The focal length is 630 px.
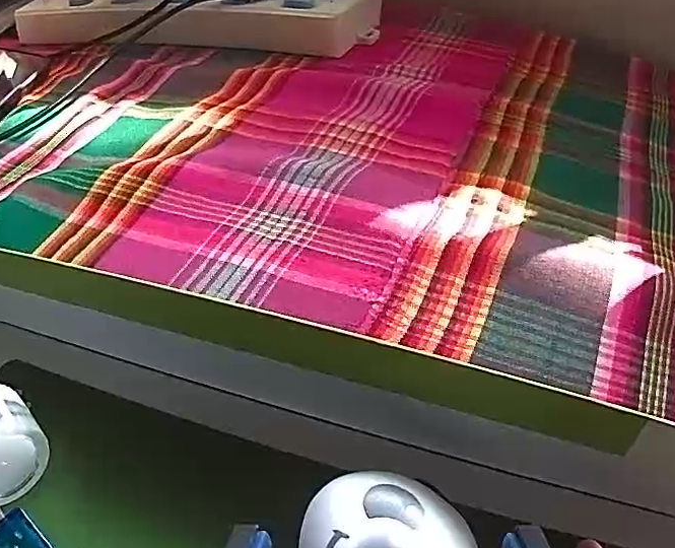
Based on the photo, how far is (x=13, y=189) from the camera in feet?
0.79

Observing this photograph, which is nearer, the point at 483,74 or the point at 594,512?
the point at 594,512

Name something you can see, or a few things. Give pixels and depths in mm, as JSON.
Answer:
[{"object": "plaid cloth", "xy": [385, 162], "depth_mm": 251}]

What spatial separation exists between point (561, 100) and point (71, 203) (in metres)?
0.24

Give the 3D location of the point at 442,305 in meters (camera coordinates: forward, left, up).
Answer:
(0.191, -0.032, -0.010)

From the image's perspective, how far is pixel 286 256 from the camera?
8.19 inches

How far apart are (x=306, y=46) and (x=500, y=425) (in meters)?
0.26

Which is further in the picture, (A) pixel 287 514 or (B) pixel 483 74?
(B) pixel 483 74

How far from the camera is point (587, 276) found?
19.8 cm

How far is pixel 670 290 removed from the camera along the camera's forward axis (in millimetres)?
192

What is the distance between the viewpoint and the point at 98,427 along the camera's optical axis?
15.7cm

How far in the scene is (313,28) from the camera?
32.5cm

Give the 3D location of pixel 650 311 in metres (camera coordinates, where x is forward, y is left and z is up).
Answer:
(0.188, -0.103, -0.009)

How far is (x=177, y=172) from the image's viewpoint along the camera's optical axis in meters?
0.24

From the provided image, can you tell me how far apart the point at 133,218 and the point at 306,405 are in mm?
116

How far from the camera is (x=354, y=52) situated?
0.34 meters

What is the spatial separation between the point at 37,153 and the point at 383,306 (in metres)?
0.19

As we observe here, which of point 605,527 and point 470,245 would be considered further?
point 470,245
